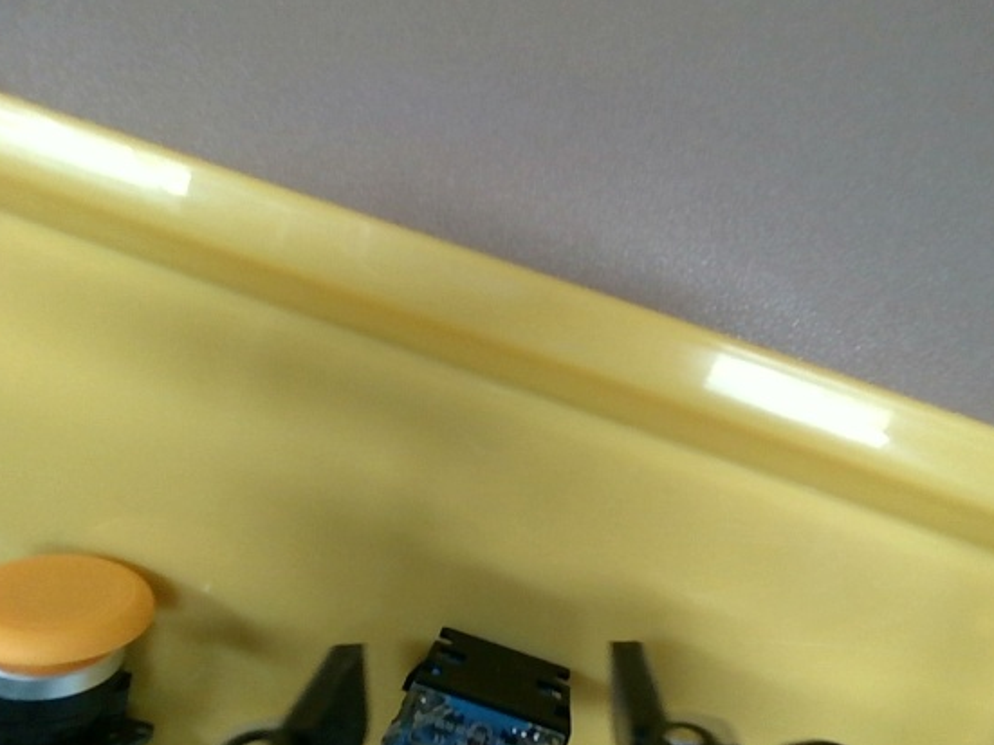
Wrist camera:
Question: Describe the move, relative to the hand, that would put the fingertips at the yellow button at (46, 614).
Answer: 0.093 metres to the left, 0.022 metres up and 0.013 metres back in the gripper frame.

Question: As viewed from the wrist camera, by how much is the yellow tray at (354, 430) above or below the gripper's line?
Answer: Go 0.059 metres up.

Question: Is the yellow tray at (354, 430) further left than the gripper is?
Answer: Yep

